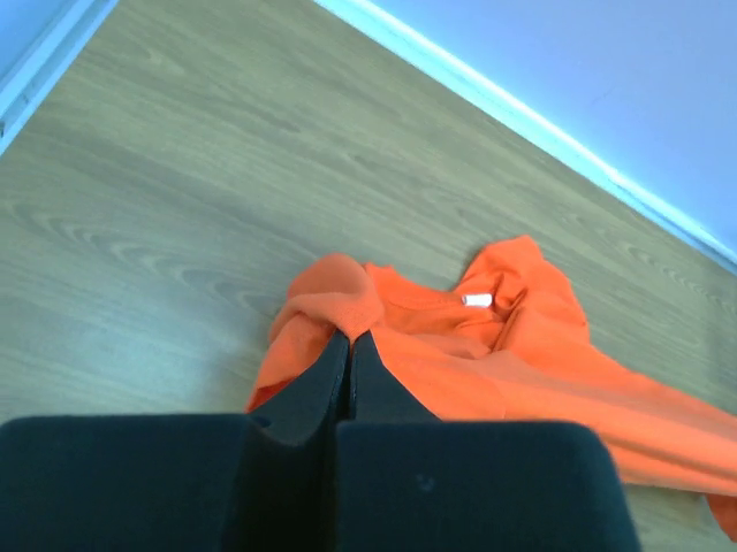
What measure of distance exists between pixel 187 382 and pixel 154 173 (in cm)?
16.5

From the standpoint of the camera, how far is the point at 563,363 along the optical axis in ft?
1.419

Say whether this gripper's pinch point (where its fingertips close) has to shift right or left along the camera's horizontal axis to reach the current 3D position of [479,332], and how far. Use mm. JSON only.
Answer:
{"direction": "right", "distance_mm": 106}

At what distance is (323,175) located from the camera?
16.22 inches

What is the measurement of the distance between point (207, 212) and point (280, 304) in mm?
94

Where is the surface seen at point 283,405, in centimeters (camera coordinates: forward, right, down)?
(8.3, -1.6, 2.3)

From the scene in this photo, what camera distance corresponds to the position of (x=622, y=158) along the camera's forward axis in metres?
0.573

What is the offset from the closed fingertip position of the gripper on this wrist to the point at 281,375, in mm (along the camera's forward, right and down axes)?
(30, -30, 21)

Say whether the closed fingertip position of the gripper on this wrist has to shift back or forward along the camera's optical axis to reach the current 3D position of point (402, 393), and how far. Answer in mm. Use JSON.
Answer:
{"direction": "back", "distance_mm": 60}

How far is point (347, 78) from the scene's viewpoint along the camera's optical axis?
44.9 centimetres

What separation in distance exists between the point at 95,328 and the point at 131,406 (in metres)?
0.060

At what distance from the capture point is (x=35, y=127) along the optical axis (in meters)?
0.324

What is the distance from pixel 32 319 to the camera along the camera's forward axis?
297mm

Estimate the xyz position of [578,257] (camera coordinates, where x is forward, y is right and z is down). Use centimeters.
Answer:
(52.7, 24.3, -3.0)

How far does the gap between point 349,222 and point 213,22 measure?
0.218 metres

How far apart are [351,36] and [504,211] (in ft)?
0.806

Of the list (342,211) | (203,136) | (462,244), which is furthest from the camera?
(462,244)

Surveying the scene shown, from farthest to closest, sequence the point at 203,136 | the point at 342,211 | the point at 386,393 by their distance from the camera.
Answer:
the point at 342,211, the point at 203,136, the point at 386,393

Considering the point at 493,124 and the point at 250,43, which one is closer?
the point at 250,43

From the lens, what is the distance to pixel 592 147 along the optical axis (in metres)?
0.571

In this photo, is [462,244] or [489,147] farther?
[489,147]

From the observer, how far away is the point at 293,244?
38.5cm

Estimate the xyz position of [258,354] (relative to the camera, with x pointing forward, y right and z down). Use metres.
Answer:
(0.351, -0.088, 0.056)

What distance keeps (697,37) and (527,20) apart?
15.6 centimetres

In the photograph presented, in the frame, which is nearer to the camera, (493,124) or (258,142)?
(258,142)

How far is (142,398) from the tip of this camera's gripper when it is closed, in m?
0.233

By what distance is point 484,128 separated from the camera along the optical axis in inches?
20.19
